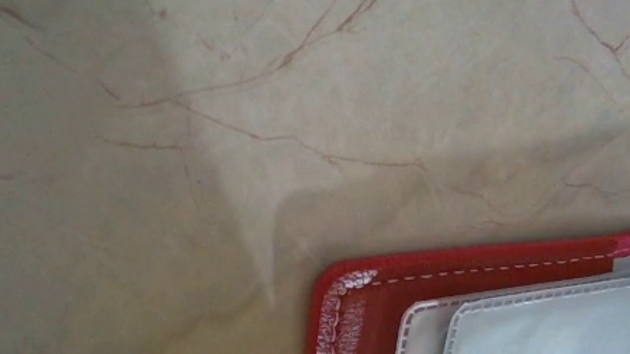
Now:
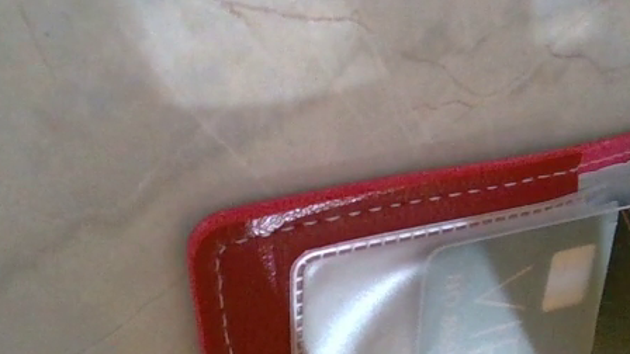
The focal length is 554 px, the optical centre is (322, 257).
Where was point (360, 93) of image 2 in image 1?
[417, 217]
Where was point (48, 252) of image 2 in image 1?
[173, 340]
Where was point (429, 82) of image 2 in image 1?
[470, 208]
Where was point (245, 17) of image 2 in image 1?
[338, 165]
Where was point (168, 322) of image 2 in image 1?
out of view
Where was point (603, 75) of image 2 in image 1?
[606, 198]
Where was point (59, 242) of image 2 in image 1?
[182, 333]
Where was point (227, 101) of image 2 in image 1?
[318, 226]
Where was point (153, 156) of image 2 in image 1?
[260, 267]
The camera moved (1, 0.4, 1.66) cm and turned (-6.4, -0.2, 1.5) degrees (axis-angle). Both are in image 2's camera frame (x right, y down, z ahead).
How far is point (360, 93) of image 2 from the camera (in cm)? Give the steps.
Match in image 1: (417, 217)
Lens distortion: small
Without the rotation = (417, 217) rotated by (6.4, 0.2, -1.5) degrees = (418, 151)
Parallax in x = 418 - 360 = 58 px
Pixels from centre = 418 - 322 = 96 px
Depth = (focal length · move right - pixels from centre · move ahead) / parallax = (554 · 1 - 96 · 1.66) / 58 = (554 - 159.36) / 58 = 394.64 / 58 = 6.8 cm
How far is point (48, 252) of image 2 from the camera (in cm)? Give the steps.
Match in image 1: (173, 340)
Lens distortion: small
Without the rotation = (173, 340) rotated by (6.4, 0.2, -1.5) degrees = (178, 281)
Parallax in x = 178 - 48 = 130 px
Pixels from centre = 178 - 322 = -144 px
Depth = (focal length · move right - pixels from centre · move ahead) / parallax = (554 · 1 - (-144) · 1.66) / 130 = (554 - (-239.04)) / 130 = 793.04 / 130 = 6.1 cm
